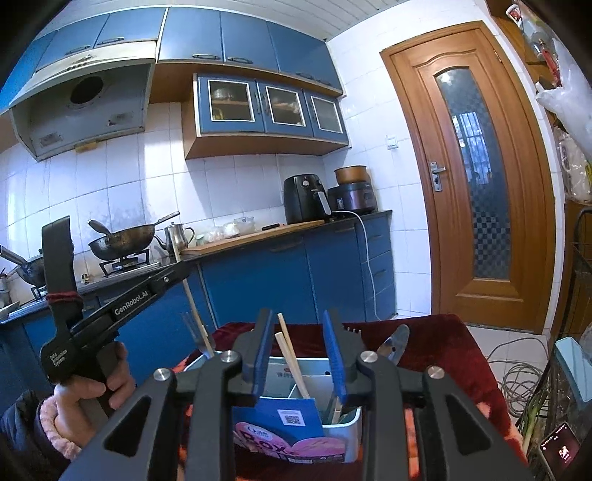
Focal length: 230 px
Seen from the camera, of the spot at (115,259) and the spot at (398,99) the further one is the spot at (398,99).
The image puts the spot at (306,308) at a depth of 1.038 m.
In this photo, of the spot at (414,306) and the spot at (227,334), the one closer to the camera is the spot at (227,334).
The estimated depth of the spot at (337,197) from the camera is 1.456 m.
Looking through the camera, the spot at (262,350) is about 0.088 m away.
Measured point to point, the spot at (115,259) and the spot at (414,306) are 1.830 m apart.
